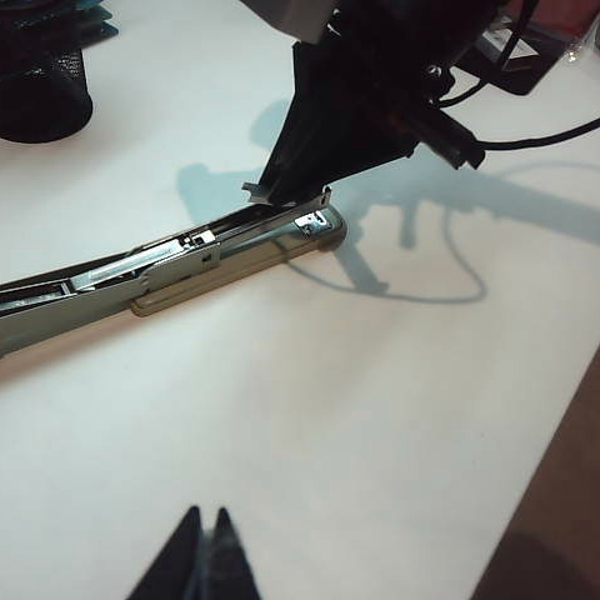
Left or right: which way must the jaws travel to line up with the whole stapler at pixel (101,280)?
Left

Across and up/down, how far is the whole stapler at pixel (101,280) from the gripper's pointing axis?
Left: 8.1 cm / down: 6.1 cm

